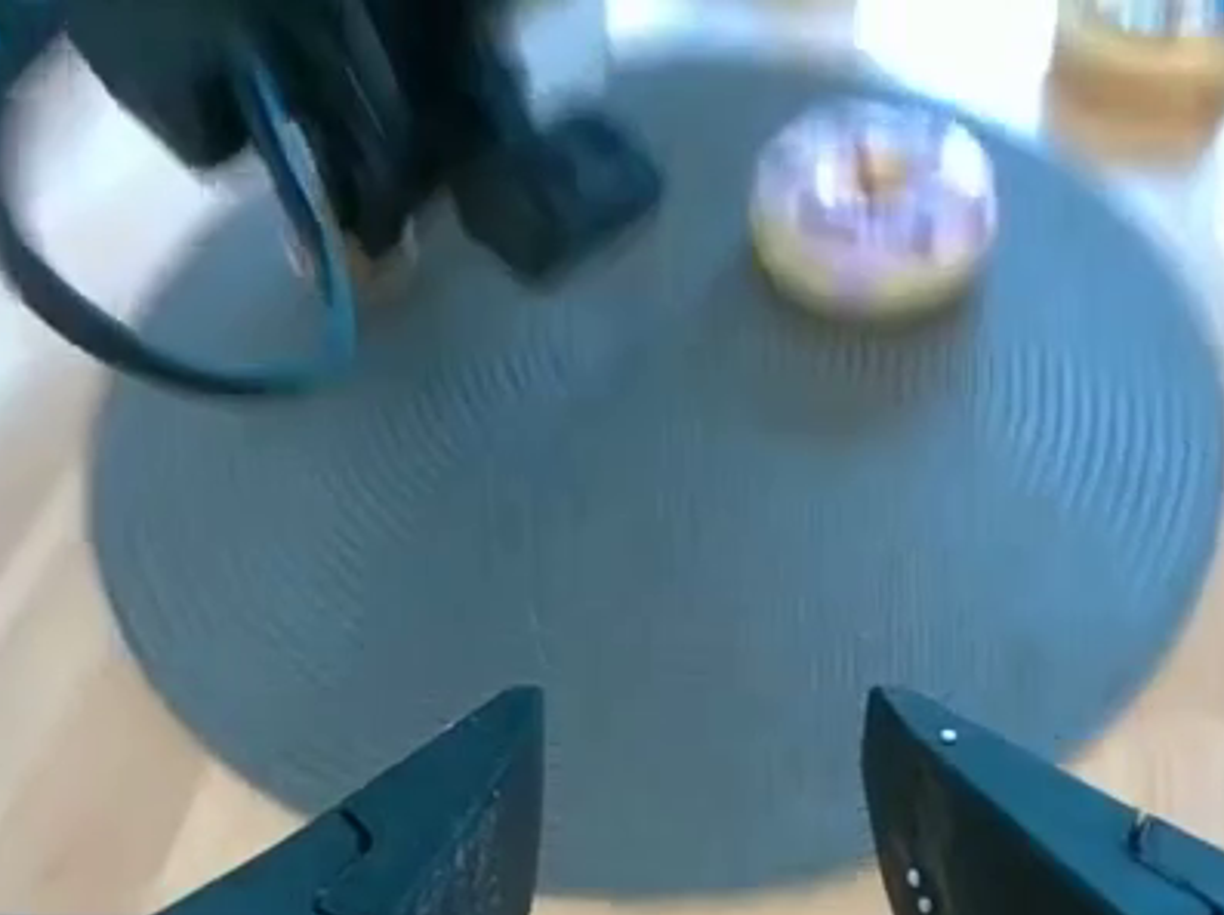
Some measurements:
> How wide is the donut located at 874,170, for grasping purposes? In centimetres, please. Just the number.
8.0
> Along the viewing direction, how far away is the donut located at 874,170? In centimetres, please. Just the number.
34.1
